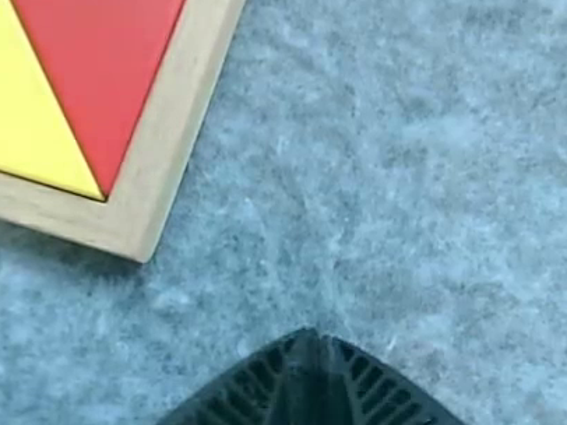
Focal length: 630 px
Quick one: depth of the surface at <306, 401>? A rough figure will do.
4 inches

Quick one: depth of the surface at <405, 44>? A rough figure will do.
6 inches

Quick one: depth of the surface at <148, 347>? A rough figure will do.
5 inches

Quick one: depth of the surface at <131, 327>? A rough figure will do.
6 inches

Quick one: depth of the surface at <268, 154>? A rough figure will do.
6 inches

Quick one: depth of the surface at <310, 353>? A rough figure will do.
5 inches

